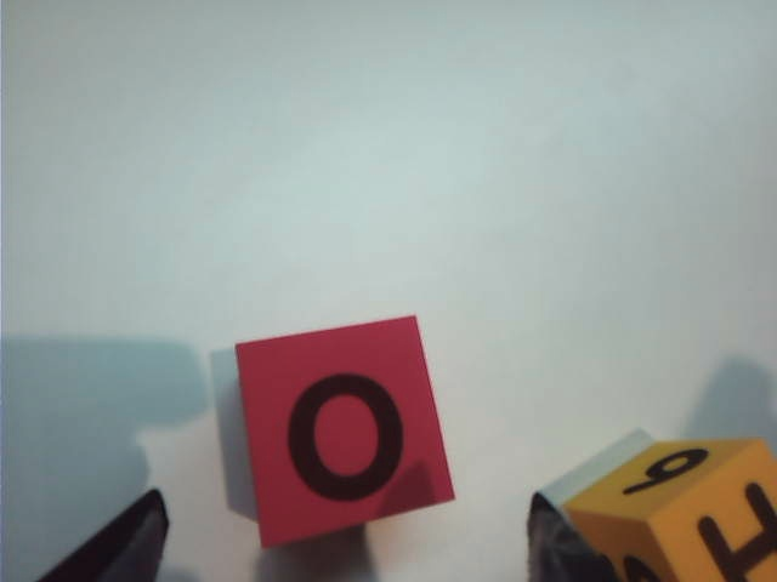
- gripper opening for the block at 346,449: 4.9 cm
- camera depth of the block at 346,449: 14.2 cm
